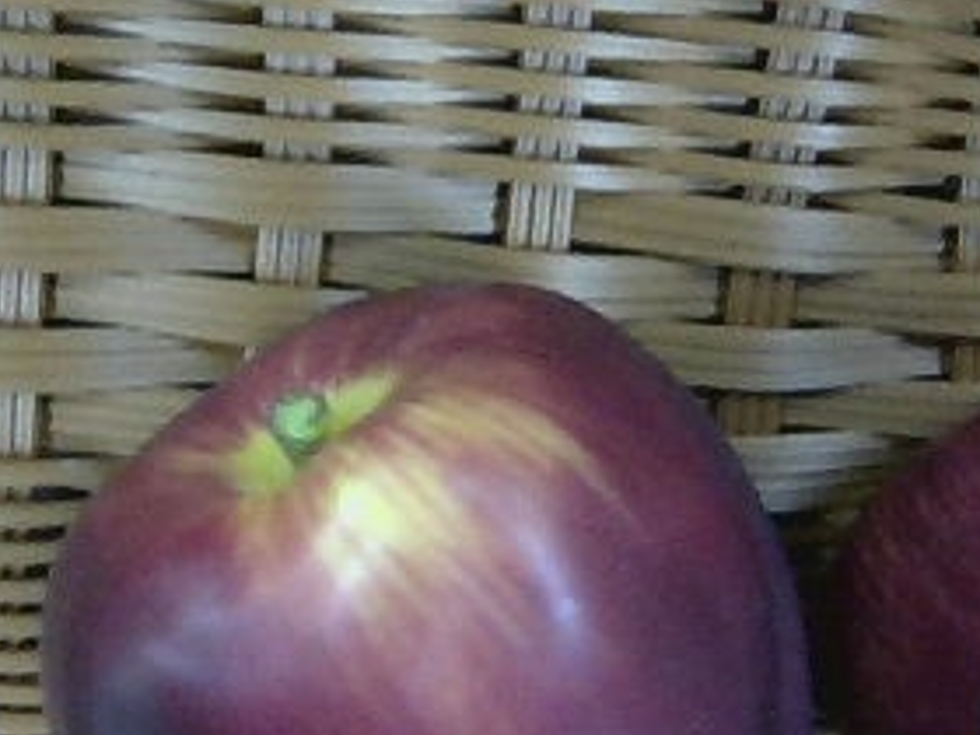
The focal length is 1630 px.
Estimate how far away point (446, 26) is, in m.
0.197
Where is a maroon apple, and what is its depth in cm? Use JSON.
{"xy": [432, 677], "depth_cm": 14.7}
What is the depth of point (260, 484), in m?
0.158
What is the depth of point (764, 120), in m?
0.203
